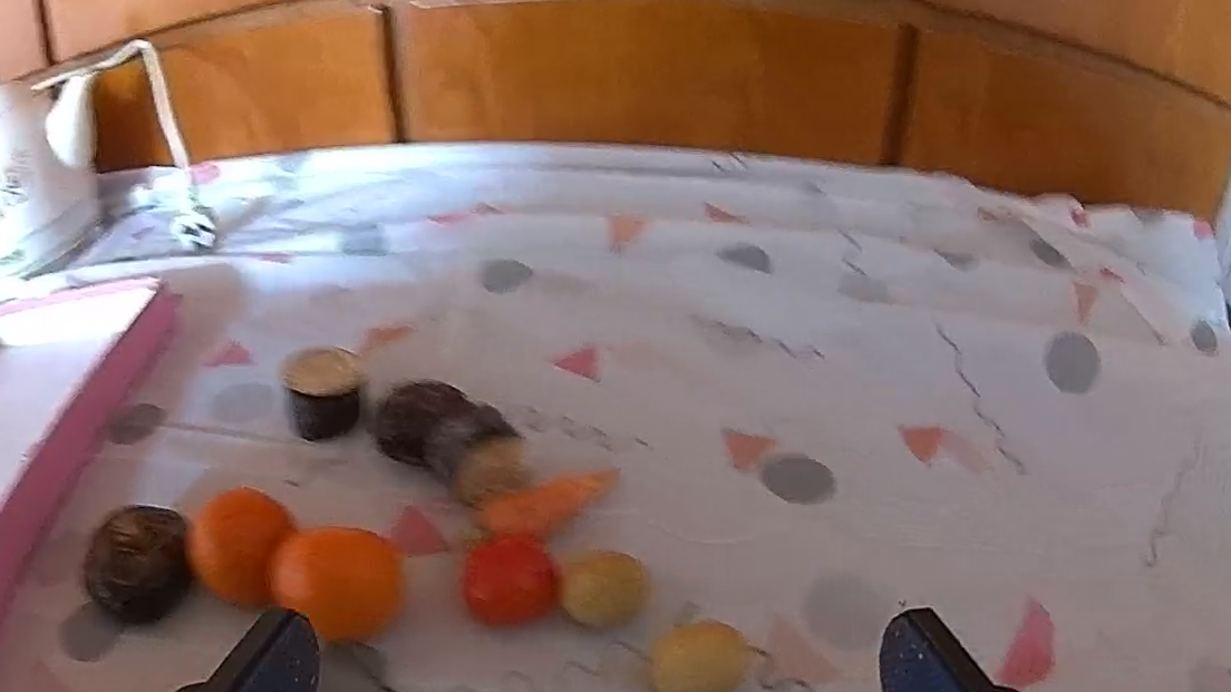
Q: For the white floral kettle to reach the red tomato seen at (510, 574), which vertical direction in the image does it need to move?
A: down
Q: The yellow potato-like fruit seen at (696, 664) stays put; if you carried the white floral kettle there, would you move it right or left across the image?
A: right
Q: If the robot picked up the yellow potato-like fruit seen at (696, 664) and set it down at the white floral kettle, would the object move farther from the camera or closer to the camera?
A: farther
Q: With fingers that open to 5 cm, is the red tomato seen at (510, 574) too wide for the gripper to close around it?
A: no
